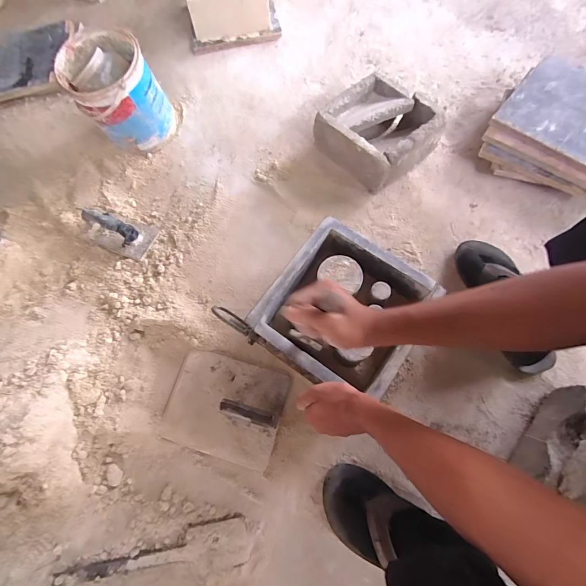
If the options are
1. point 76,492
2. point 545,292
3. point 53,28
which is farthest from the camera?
point 53,28

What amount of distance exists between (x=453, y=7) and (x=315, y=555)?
4.585 ft

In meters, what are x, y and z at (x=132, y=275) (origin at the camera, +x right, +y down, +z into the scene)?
(-0.337, -0.038, 0.688)

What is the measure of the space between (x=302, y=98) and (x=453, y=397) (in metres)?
0.78

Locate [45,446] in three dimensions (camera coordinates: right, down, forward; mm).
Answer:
(-397, 246, 526)

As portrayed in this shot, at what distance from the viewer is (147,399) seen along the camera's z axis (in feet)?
1.98

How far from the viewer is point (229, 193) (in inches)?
29.59

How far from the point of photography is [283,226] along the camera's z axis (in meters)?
0.72

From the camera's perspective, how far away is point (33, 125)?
85.7 cm

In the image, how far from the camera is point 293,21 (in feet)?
2.96

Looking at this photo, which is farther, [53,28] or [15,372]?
[53,28]

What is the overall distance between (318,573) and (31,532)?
46.9 cm

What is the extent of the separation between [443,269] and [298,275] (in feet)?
1.07

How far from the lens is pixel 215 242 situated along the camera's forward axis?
71.0cm

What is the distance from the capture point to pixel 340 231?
571 mm

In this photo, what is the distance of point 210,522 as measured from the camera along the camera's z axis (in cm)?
53.3

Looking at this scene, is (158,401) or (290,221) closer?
(158,401)

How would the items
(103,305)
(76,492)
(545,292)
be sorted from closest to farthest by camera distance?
(545,292) → (76,492) → (103,305)

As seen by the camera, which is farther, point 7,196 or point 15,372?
point 7,196

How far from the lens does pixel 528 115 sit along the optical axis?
2.293ft

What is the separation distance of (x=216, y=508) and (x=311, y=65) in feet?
3.34

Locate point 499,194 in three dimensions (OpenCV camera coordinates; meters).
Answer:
(0.464, -0.222, 0.738)

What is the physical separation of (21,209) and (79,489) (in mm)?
641
